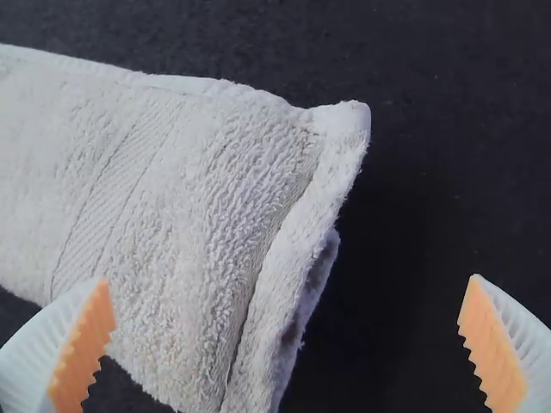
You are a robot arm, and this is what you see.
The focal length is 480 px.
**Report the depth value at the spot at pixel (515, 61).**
15.1 centimeters

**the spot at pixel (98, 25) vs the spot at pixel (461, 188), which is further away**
The spot at pixel (98, 25)

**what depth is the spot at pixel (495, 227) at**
14.6 centimeters

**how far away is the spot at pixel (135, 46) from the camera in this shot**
19.3 centimeters

